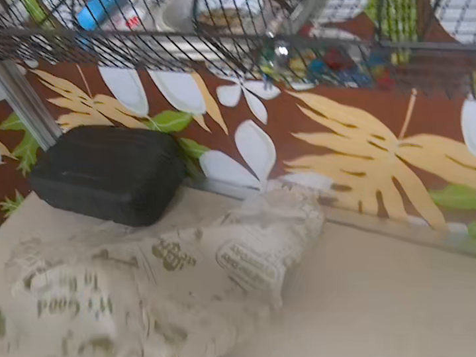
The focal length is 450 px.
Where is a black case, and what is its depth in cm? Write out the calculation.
Position in the image: (111, 172)
Edge pixels: (97, 217), (119, 127)
Apparent size = √((119 - 97)² + (217 - 127)²) = 93 px
Physical size ≈ 14.6 cm
Distance = focal length × physical size / apparent size = 450 × 14.6 / 93 = 70.6 cm
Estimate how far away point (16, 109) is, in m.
0.825
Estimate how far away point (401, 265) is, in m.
0.509
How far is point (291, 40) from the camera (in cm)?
25.1
